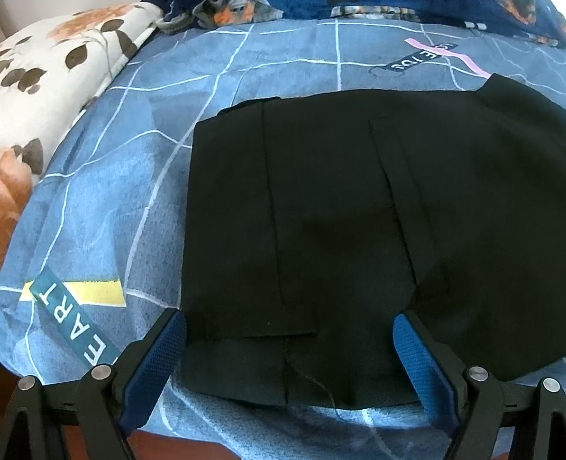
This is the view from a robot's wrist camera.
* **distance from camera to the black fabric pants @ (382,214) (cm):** 13.7
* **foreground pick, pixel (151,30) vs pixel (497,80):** pixel (497,80)
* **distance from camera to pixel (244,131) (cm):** 16.5
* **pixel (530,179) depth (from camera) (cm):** 13.3
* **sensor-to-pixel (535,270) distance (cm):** 10.9
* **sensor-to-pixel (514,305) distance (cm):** 10.5
